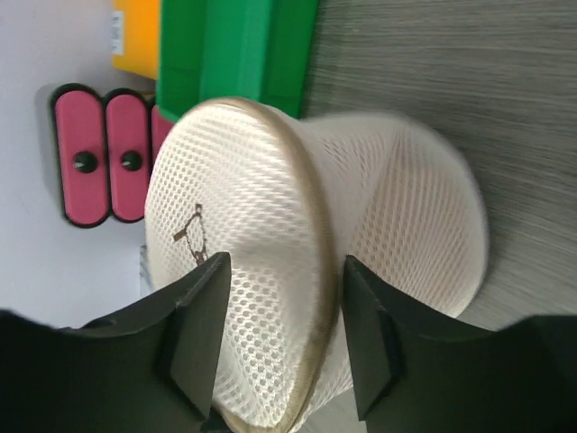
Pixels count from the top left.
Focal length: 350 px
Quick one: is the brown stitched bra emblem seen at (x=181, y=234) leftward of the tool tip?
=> yep
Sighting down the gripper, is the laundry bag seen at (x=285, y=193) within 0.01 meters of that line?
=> nope
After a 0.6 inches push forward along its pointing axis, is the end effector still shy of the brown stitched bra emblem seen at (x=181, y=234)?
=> yep
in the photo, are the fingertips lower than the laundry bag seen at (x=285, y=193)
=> yep
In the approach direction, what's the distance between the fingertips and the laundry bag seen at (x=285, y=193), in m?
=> 0.009 meters
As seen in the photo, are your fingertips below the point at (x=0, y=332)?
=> nope
